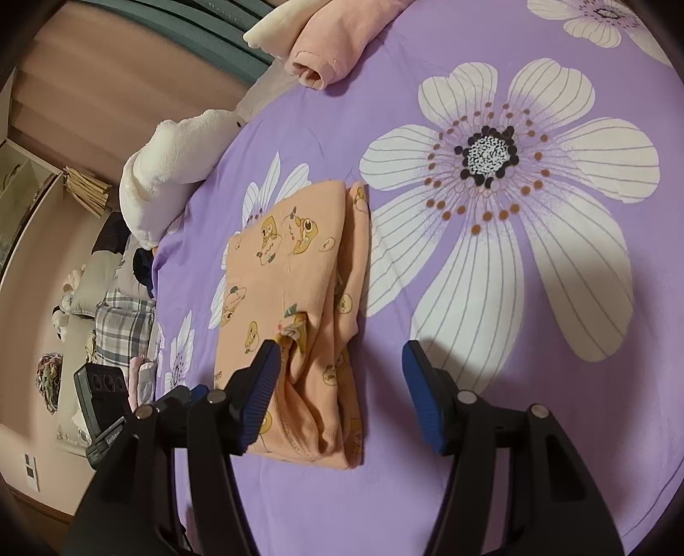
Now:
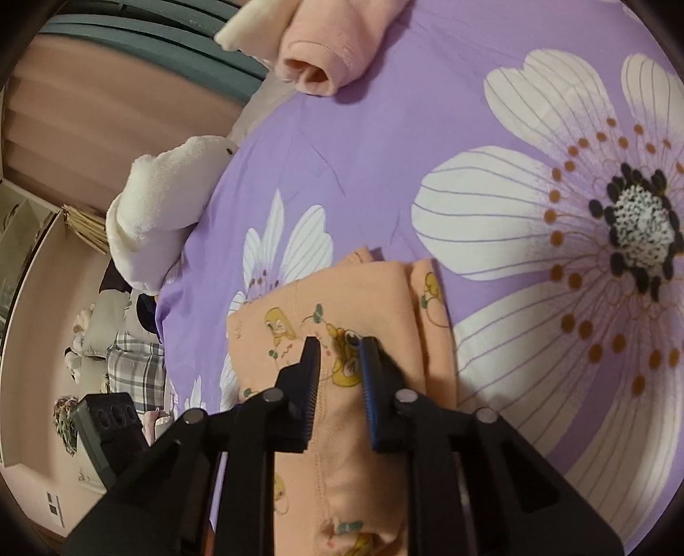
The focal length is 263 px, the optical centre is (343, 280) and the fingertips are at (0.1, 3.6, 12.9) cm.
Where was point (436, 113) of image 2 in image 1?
[386, 105]
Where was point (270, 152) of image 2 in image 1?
[274, 127]
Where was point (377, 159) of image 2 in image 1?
[346, 133]
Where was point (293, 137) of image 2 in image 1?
[292, 117]
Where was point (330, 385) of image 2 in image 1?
[291, 257]
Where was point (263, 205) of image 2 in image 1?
[264, 165]
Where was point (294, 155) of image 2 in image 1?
[292, 130]
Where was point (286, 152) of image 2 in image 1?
[286, 128]
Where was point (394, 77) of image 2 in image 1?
[366, 80]
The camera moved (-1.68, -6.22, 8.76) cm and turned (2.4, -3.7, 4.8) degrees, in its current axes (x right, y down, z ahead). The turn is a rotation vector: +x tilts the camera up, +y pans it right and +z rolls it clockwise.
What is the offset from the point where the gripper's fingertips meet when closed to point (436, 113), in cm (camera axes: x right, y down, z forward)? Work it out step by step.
In image 1: (386, 105)
Lens distortion: too large to triangulate
Estimated depth ≈ 13.7 cm
Right of the camera ≈ 6.0 cm
Down from the camera ≈ -10.8 cm
Offset = (right, down, depth) − fingertips = (6.0, -10.8, 13.7) − (0.1, 3.6, 12.9) = (5.9, -14.4, 0.8) cm
If I closed now, would that point be between the fingertips? no
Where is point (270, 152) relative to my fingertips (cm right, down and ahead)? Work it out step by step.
In image 1: (274, 127)
Lens distortion: too large to triangulate
Estimated depth ≈ 26.8 cm
Right of the camera ≈ -8.3 cm
Down from the camera ≈ -14.6 cm
Offset = (right, down, depth) − fingertips = (-8.3, -14.6, 26.8) − (0.1, 3.6, 12.9) = (-8.4, -18.2, 13.9) cm
If I closed now, would that point be between the fingertips? no
